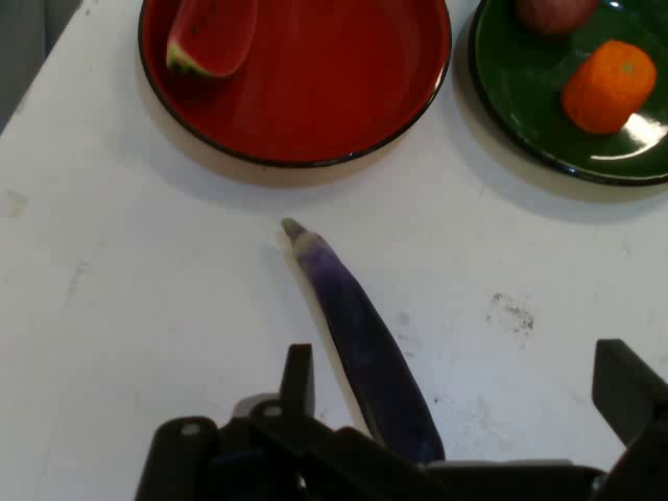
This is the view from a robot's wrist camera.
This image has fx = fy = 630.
### The spot at pixel <535, 135> is further than the eggplant at <361, 334> by how much, in cm?
Around 9 centimetres, I think.

### Tell me the distance from the camera to the red plate at <312, 156>. [cm]
48 centimetres from the camera.

### Is the spot at pixel <99, 188> less than 40 centimetres out from the lens? (Y/N)
N

### The spot at pixel <37, 128> to the eggplant at <361, 334>, how far, in cm?
Looks like 30 centimetres.

